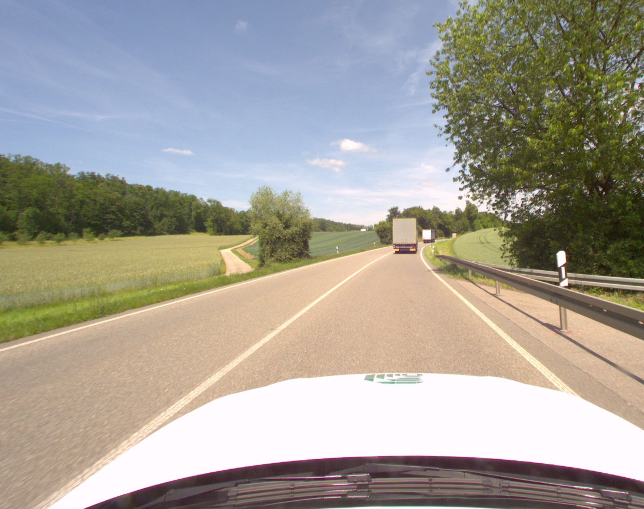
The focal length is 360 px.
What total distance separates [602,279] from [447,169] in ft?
25.2

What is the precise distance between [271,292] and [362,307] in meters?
4.15

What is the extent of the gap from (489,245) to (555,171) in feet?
218

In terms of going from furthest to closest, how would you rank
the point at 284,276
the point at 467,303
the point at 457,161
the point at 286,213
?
the point at 286,213 > the point at 284,276 > the point at 457,161 > the point at 467,303

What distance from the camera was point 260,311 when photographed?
822 cm

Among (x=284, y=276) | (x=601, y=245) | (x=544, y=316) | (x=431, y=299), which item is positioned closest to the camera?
(x=544, y=316)

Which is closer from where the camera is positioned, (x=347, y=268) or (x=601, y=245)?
(x=601, y=245)

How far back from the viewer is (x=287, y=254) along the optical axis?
39130mm

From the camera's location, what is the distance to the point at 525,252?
13.4 m

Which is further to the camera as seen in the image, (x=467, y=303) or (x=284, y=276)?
(x=284, y=276)

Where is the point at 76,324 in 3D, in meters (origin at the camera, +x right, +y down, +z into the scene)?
(-4.66, 1.33, 8.09)

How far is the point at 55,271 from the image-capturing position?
42098mm

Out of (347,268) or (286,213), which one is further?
(286,213)

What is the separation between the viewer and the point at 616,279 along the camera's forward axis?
855 cm

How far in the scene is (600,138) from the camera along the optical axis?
900 cm

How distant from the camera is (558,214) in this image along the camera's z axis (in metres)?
11.4

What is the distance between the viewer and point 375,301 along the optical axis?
8.87 m

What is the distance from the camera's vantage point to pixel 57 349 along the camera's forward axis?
6240mm

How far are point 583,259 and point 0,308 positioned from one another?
26.2 m

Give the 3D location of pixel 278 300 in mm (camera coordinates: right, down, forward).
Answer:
(-1060, 1179, 9907)

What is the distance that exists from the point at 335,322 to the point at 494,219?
1459 cm

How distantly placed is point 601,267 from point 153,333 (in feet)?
41.2

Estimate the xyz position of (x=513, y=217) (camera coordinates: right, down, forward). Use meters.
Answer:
(8.82, -1.64, 15.23)
